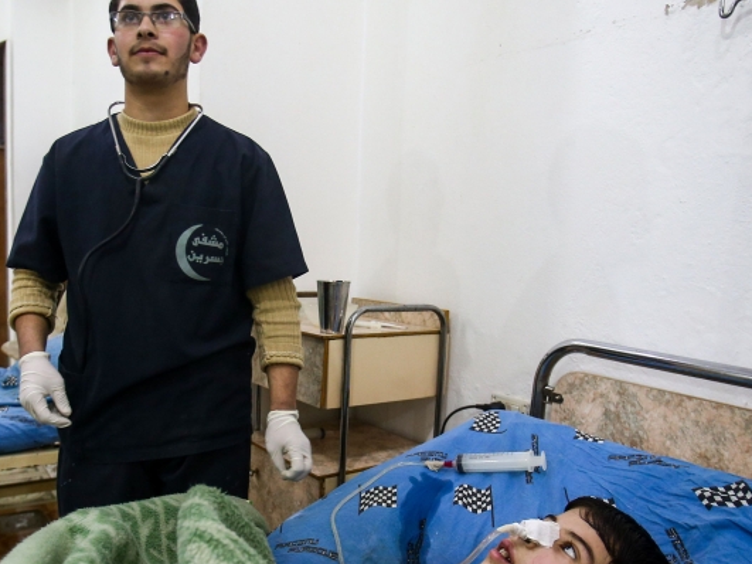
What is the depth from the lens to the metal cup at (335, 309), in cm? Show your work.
Opposite edges: (335, 280), (334, 333)
Real span parallel to the image plane ≈ 17.3 cm
Span in pixels = √((335 − 334)² + (333 − 280)²) = 53 px
Focal length ≈ 710 px
Distance from the camera = focal length × real span / span in pixels = 710 × 17.3 / 53 = 231.8 cm
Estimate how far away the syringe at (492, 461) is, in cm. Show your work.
Opposite edges: (423, 463), (546, 461)
Real span parallel to the image plane ≈ 27.9 cm
Span in pixels = √((546 − 423)² + (463 − 461)²) = 123 px
Distance from the camera = focal length × real span / span in pixels = 710 × 27.9 / 123 = 161.0 cm
